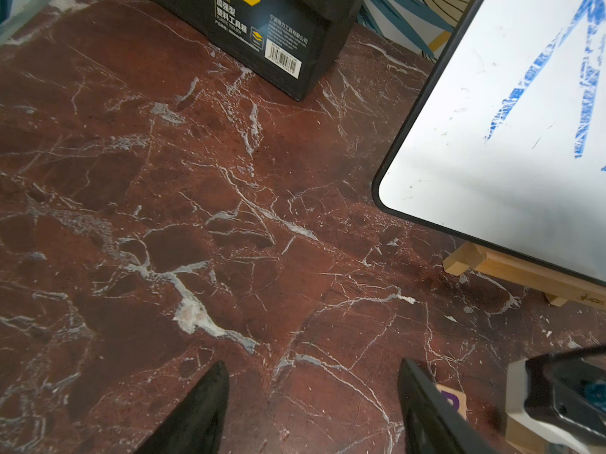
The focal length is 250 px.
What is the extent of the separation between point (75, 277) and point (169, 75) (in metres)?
0.202

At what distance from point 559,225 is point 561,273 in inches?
2.58

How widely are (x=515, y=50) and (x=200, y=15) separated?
0.963ft

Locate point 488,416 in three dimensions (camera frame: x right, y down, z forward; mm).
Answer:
(175, 168, 233)

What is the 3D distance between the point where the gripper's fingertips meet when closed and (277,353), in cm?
12.0

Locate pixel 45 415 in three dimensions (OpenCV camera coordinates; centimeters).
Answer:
(-15.3, 10.6, 15.8)

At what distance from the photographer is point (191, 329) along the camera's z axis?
0.637 feet

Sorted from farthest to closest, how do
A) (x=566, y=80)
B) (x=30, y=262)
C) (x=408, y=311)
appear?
1. (x=408, y=311)
2. (x=30, y=262)
3. (x=566, y=80)

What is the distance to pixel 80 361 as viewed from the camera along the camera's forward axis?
0.561 ft

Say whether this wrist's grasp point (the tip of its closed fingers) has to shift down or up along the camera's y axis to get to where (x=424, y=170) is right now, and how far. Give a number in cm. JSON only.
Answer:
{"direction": "up", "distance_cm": 9.2}

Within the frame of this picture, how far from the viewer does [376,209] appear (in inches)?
11.17

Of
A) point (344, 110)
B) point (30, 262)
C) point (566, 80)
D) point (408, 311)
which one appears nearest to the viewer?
point (566, 80)

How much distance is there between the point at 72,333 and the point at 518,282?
36.9cm

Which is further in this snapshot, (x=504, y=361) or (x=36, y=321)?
(x=504, y=361)

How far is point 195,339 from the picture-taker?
0.192 m

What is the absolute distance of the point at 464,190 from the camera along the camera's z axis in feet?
0.676

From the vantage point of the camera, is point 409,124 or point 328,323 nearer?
point 409,124

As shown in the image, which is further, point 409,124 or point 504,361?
point 504,361

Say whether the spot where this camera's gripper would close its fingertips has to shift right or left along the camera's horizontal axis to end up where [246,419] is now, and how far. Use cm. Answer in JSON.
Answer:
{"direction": "left", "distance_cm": 4.4}

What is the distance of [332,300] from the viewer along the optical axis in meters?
0.232

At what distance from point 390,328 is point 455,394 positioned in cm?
6.6

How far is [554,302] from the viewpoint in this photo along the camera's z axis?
0.991ft

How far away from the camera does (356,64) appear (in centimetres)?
37.0

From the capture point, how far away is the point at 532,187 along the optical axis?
0.203 meters

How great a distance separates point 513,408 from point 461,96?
181 mm

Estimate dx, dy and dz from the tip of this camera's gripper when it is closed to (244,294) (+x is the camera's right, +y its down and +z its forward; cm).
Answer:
(-5.2, 0.3, 11.8)

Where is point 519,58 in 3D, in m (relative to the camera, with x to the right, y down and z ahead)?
(0.133, -0.097, 0.150)
